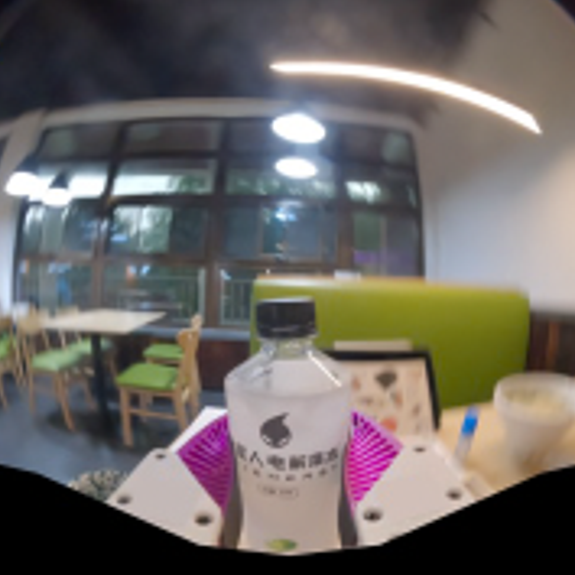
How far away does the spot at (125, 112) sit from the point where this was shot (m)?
around 2.09 meters
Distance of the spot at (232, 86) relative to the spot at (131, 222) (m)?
around 1.71 meters
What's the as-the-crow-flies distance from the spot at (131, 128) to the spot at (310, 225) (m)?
around 2.40 meters
